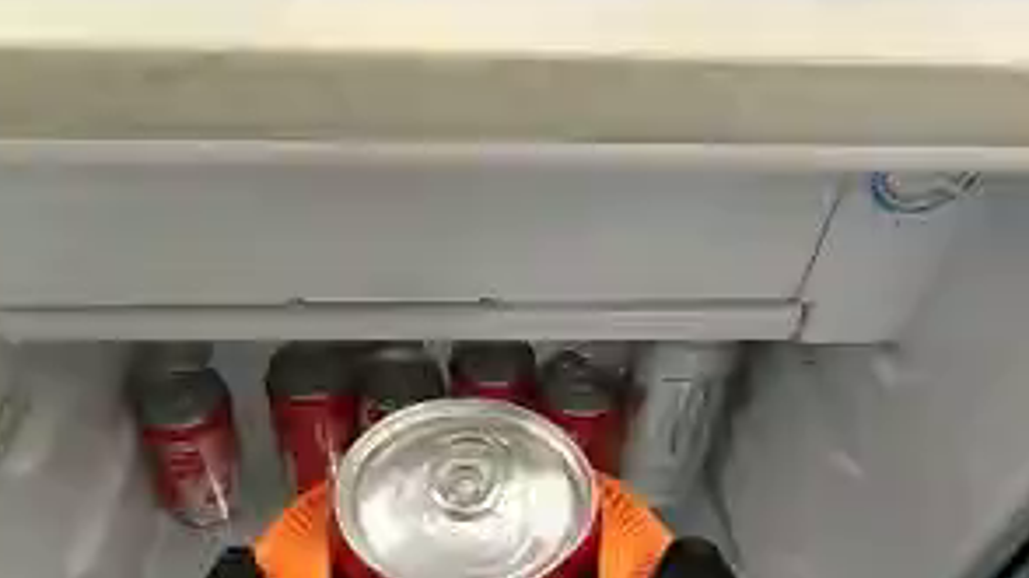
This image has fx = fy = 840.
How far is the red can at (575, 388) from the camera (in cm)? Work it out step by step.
Real size ≈ 6.5 cm
Endpoints: (549, 360), (621, 437)
Size in the image = √((621 − 549)² + (437 − 360)²) = 105 px
Depth = focal length × real size ÷ size in the image = 840 × 6.5 ÷ 105 = 52.0 cm
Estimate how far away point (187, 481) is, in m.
0.518
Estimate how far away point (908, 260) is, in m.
0.324
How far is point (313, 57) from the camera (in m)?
0.174
